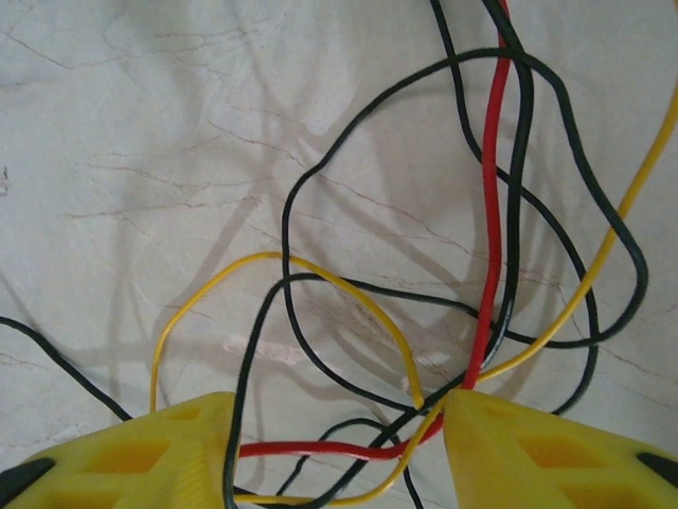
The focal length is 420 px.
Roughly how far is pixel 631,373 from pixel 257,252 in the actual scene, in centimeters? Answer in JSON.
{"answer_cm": 10.1}

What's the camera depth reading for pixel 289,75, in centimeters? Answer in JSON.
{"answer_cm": 11.4}

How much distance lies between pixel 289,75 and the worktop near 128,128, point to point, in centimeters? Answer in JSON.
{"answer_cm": 5.8}

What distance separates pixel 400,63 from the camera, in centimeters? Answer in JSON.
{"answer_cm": 10.4}

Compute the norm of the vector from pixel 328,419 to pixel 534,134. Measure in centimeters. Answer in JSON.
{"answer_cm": 9.6}

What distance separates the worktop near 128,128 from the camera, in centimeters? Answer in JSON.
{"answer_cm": 13.3}

